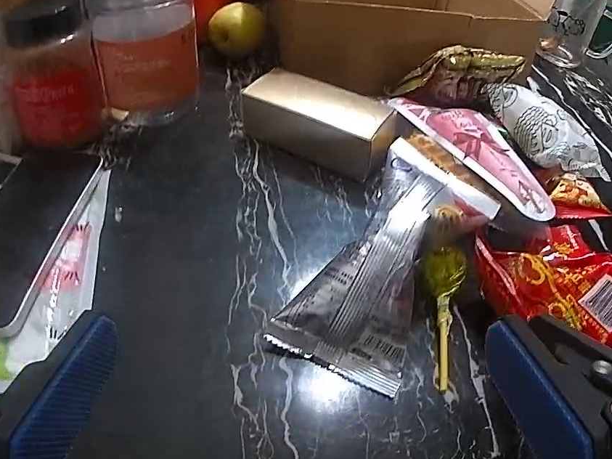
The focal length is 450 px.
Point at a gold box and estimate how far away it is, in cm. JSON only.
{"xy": [321, 121], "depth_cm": 28.2}
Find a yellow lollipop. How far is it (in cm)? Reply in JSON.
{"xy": [445, 282], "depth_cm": 21.6}
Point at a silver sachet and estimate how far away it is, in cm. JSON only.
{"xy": [361, 297], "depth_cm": 18.8}
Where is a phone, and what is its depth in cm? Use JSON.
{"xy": [20, 241], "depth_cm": 22.8}
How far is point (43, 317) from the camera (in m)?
0.201
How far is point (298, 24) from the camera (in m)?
0.328
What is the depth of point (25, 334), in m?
0.192
